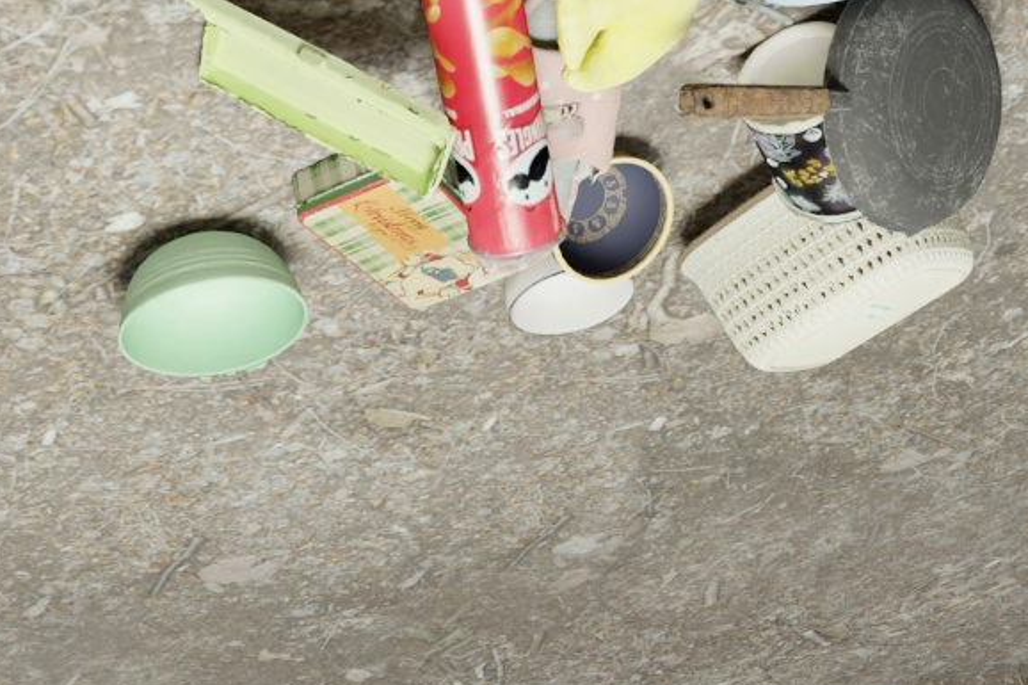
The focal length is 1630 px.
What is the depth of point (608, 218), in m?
1.329
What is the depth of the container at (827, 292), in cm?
144.3
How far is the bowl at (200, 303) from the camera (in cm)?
132.0
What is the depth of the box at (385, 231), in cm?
133.7
